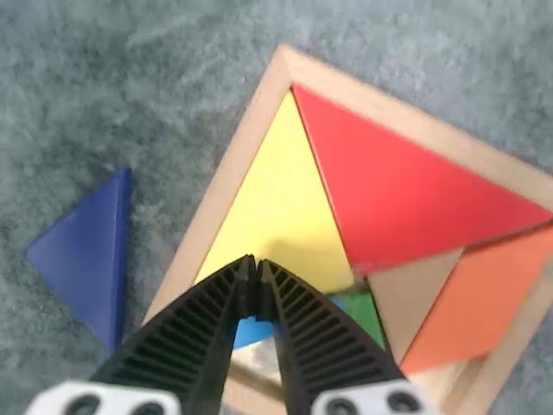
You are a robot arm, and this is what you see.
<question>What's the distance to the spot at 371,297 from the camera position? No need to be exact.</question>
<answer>I'd say 139 mm.</answer>
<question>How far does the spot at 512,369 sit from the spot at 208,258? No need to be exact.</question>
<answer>Somewhere around 122 mm.</answer>
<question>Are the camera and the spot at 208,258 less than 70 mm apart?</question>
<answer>nope</answer>
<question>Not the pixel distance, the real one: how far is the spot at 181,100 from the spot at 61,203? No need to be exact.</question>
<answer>The distance is about 63 mm.</answer>
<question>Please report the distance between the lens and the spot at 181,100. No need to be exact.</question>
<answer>148 mm from the camera.</answer>
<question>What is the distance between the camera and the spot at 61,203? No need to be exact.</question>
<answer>156 mm, roughly.</answer>
